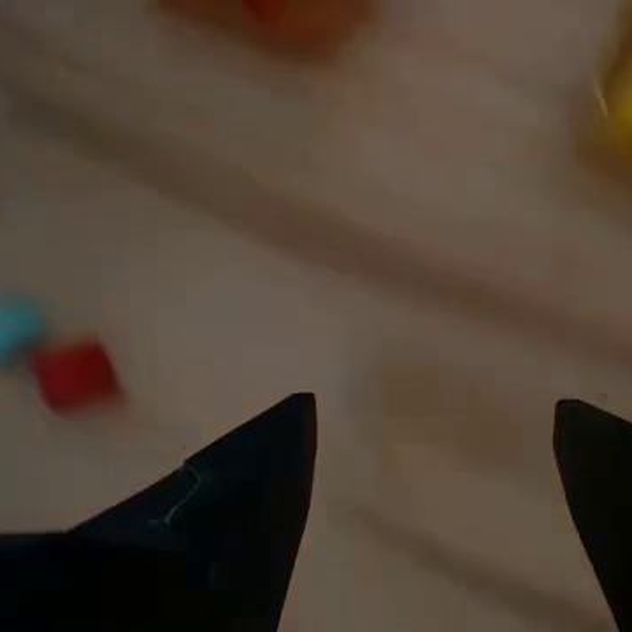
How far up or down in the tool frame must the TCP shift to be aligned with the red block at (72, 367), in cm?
Down by 7.6 cm.
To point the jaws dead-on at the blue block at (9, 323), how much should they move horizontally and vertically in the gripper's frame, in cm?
Left by 22.4 cm, down by 5.9 cm.
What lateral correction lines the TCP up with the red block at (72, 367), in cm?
Left by 18.0 cm.
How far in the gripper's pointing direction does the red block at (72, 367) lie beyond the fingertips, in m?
About 0.182 m.
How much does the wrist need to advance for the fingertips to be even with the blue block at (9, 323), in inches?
About 8.0 in.
